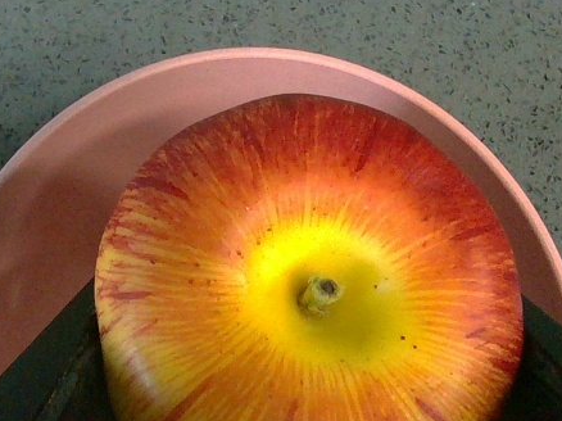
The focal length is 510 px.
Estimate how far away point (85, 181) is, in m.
0.127
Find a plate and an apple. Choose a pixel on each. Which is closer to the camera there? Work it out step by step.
Plate: pixel (25, 252), depth ≈ 12.0 cm
Apple: pixel (307, 285), depth ≈ 7.4 cm
Depths: 7.4 < 12.0
Closer: apple
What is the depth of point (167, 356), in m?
0.068
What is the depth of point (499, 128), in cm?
18.6
